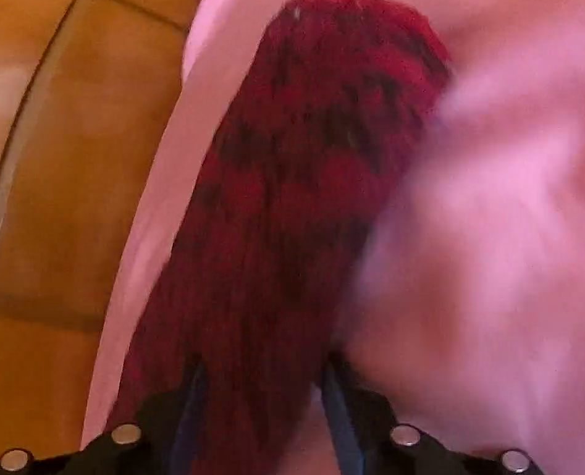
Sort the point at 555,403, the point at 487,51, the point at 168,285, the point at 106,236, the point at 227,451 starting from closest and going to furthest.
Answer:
the point at 555,403 → the point at 487,51 → the point at 227,451 → the point at 168,285 → the point at 106,236

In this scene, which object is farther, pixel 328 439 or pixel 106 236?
pixel 106 236

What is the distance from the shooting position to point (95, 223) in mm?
394

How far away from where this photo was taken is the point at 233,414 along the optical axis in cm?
13.0

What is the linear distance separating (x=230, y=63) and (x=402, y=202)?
0.195 meters

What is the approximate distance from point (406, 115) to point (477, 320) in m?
0.065

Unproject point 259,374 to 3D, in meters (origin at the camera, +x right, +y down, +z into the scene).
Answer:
(-0.011, 0.048, 0.127)

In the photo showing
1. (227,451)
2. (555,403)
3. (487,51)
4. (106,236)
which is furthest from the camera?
(106,236)

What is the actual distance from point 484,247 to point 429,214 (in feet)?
0.065

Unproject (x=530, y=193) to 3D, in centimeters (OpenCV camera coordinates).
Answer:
(6.1, -1.3, 8.3)

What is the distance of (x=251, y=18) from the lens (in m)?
0.241

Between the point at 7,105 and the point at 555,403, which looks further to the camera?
the point at 7,105

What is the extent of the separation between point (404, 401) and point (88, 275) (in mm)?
403

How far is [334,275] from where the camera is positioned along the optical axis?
11.7 cm

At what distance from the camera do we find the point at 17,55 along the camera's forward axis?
0.971 ft

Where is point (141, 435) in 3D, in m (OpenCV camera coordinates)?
(-0.033, 0.043, 0.070)

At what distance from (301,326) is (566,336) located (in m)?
0.080

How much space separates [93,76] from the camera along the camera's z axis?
362 millimetres

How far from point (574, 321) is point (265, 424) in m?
0.103

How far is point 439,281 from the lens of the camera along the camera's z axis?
9.6 cm

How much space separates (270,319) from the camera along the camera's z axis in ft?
0.421

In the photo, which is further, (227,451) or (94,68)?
(94,68)

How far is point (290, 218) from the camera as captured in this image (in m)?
0.131
